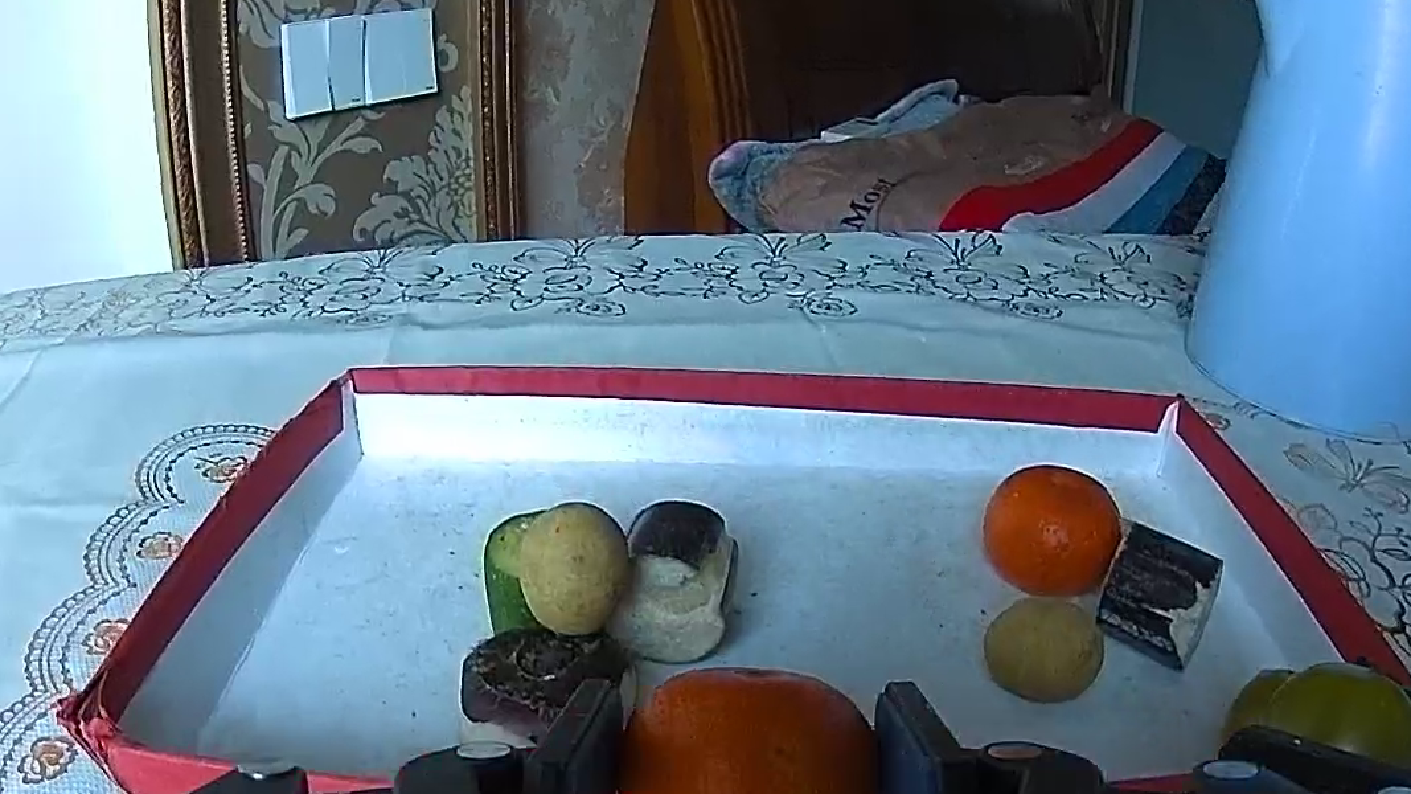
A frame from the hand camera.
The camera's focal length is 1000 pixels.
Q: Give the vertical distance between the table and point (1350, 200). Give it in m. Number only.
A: 0.108
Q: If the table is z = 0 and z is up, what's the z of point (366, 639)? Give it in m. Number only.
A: 0.000
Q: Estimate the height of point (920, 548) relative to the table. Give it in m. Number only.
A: 0.000
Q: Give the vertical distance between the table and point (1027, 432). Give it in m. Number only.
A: 0.019
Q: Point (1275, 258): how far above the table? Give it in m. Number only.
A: 0.069
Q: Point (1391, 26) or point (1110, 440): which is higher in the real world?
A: point (1391, 26)
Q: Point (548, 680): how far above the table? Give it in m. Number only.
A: 0.025
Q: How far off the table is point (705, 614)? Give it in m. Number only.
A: 0.020
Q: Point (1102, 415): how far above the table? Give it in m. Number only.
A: 0.026
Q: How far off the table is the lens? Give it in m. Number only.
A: 0.177
